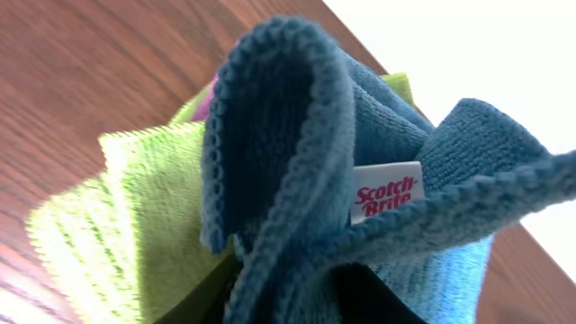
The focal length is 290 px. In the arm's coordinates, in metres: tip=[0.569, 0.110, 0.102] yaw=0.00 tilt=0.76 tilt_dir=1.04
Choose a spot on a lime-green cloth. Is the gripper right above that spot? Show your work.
Lime-green cloth: at (114, 229)
Where the gripper would land: (217, 240)
Error right in the image ~ -0.052 m
Error up in the image ~ 0.011 m
Image right, in the arm's axes = (cos(yaw), sin(yaw)) = (cos(0.00), sin(0.00)) = (1.000, 0.000)
Image up, in the arm's axes = (-sin(yaw), cos(yaw)) = (0.000, 1.000)
Move = error right * image right + error up * image up = -0.052 * (1.000, 0.000) + 0.011 * (0.000, 1.000) = (-0.052, 0.011) m
Goal = tip + move = (0.569, 0.110) + (-0.052, 0.011) = (0.517, 0.121) m
Length of the move = sqrt((-0.052)**2 + 0.011**2) = 0.053 m
Lined up (within 0.02 m)? 0.053 >= 0.02, so no
